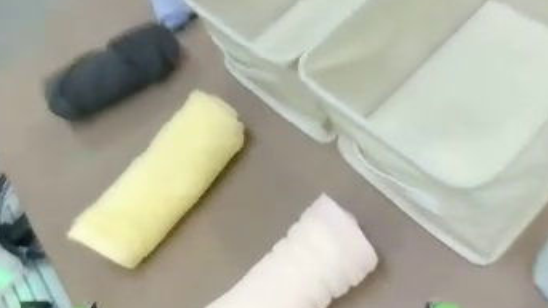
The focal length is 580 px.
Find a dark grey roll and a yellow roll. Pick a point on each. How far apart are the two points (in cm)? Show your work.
Dark grey roll: pixel (141, 58), depth ~ 77.4 cm
Yellow roll: pixel (188, 154), depth ~ 64.0 cm
Offset across the image ~ 15.4 cm
Depth offset = 77.4 - 64.0 = 13.4 cm
Total distance = sqrt(offset across the image**2 + depth offset**2) = sqrt(15.4**2 + 13.4**2) = 20.4 cm
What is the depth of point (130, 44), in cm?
77.4
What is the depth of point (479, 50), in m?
0.613
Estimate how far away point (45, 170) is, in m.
0.829
